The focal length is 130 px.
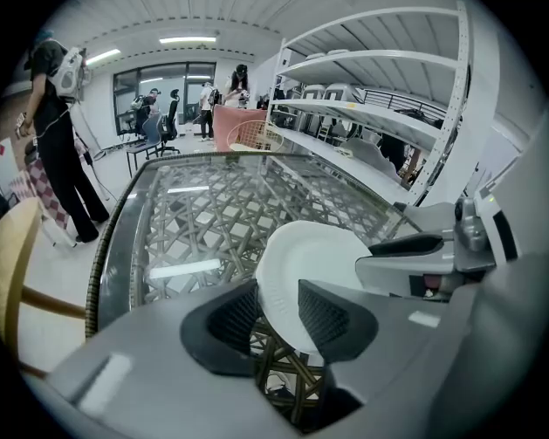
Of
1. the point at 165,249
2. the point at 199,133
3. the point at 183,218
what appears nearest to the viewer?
the point at 165,249

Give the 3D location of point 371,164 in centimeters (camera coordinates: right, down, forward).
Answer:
(97.7, -55.0, 108.6)

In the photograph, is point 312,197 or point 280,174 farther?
point 280,174

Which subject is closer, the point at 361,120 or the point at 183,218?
the point at 183,218

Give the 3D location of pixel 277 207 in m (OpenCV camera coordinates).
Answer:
(0.005, -0.022, 0.234)

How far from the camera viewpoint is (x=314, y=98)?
1.05 metres

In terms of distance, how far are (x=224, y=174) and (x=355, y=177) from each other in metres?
0.81

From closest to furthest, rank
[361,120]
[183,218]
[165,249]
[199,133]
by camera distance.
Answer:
[165,249], [183,218], [361,120], [199,133]

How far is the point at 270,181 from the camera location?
0.30 metres

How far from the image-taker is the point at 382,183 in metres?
0.75

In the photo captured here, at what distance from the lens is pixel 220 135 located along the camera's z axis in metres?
1.37

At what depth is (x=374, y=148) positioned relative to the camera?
1017mm

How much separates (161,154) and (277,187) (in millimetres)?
2901

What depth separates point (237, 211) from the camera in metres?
0.20

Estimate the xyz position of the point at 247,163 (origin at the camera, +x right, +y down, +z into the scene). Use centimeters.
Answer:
(-7.7, -15.8, 35.0)

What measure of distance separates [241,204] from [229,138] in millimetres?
1572

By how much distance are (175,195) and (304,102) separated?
4.520 ft

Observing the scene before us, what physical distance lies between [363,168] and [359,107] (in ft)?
1.53

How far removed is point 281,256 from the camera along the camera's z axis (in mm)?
125

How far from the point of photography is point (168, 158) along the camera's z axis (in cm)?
28.3

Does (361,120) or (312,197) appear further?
(361,120)

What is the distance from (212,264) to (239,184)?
7.02 inches

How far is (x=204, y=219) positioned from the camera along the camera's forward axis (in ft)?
0.57
